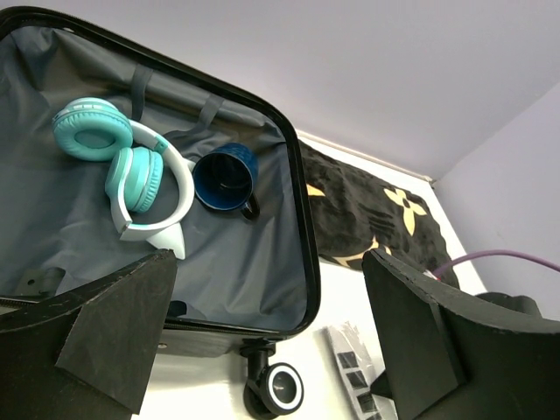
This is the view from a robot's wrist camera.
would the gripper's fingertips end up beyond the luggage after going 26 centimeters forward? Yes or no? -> Yes.
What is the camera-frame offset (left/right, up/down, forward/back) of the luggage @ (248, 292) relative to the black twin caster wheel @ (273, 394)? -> Left 3.7 centimeters, up 9.0 centimeters and forward 9.3 centimeters.
